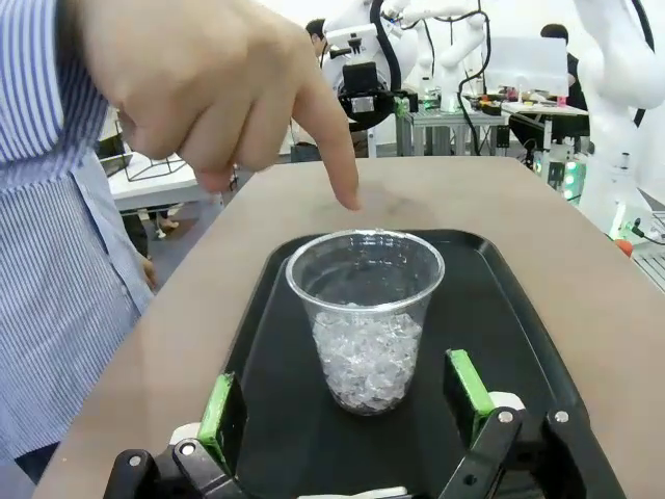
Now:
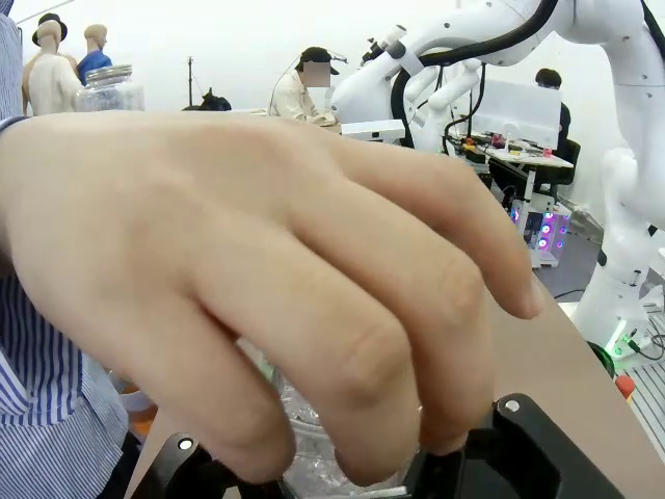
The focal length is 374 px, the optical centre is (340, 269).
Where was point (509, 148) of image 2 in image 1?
[523, 100]
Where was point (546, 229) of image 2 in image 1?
[569, 179]
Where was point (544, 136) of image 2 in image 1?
[555, 84]
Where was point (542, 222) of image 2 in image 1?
[565, 172]
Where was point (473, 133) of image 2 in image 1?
[489, 92]
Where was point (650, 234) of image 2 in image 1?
[636, 125]
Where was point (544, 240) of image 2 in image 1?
[570, 190]
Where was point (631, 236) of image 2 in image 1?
[615, 124]
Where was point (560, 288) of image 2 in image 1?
hidden
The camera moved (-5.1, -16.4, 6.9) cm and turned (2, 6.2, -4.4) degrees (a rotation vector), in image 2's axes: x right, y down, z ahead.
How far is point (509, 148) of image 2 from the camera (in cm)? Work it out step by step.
In image 1: (523, 100)
Lens distortion: too large to triangulate
Depth ≈ 220.1 cm
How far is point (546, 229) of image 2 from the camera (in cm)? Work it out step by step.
In image 1: (569, 179)
Lens distortion: too large to triangulate
Depth ≈ 249.4 cm
